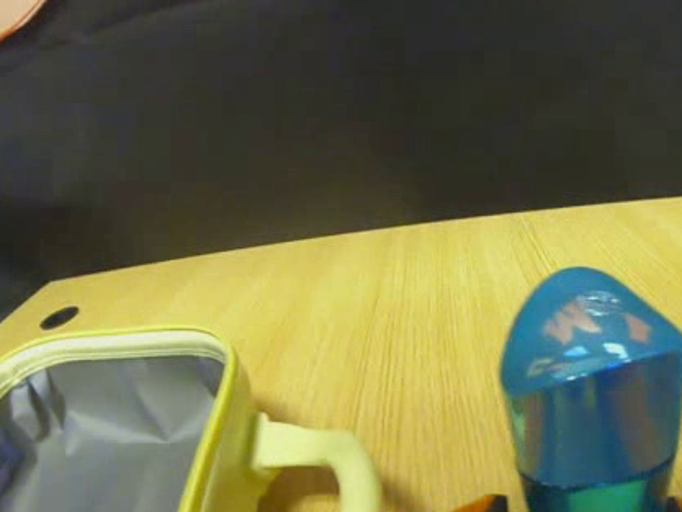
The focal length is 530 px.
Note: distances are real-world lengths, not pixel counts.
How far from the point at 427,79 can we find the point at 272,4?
0.196 m

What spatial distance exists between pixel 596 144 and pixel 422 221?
0.225m

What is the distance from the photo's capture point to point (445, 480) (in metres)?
0.231

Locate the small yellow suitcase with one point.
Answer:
(82, 488)

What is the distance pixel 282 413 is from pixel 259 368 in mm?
67

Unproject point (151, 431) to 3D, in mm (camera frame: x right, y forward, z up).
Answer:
(-132, 304, -115)

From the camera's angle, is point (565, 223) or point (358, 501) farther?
point (565, 223)

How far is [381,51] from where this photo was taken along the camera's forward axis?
0.510 m

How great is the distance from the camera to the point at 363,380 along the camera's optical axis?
1.101 feet

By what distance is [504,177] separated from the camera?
56.5 centimetres

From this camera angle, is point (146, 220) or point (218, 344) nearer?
point (218, 344)

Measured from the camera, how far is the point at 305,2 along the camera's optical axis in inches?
19.32

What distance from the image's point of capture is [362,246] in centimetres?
58.6

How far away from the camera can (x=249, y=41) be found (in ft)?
1.696

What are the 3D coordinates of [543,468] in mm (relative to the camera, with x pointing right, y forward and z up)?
(38, 93, -50)

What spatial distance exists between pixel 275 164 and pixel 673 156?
0.466 metres

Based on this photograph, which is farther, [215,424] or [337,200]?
[337,200]

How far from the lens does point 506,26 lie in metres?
0.479

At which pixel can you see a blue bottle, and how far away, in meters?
[594, 447], 0.083 meters
